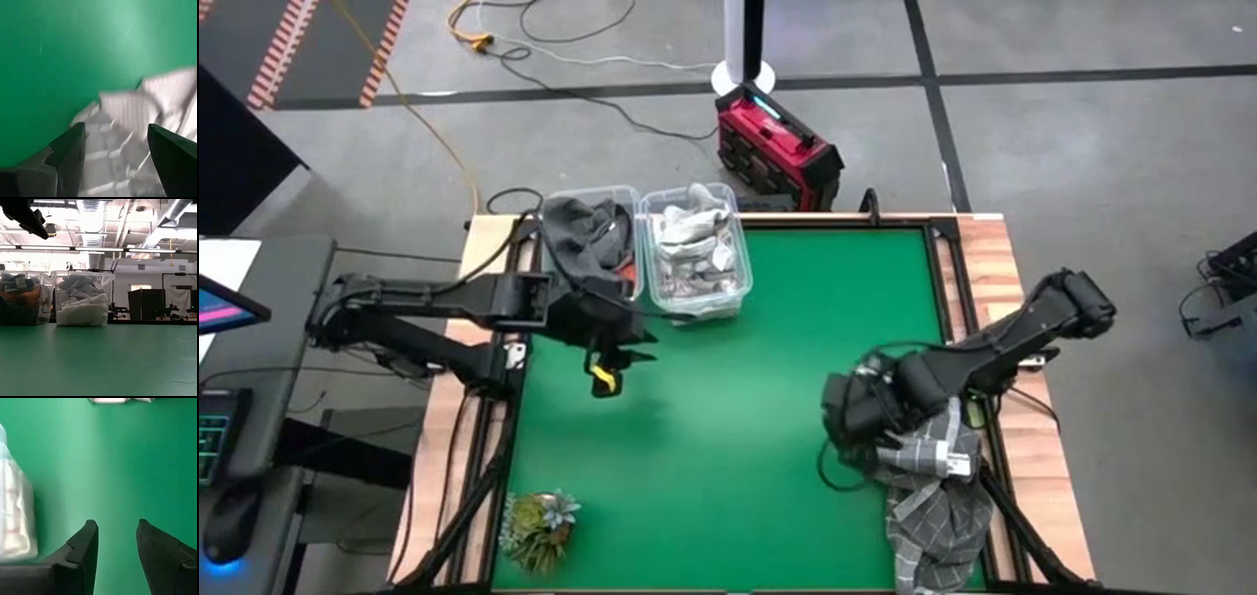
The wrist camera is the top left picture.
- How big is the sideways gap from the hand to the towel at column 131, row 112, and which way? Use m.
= 0.033 to the right
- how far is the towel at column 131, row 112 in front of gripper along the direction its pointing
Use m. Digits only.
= 0.138
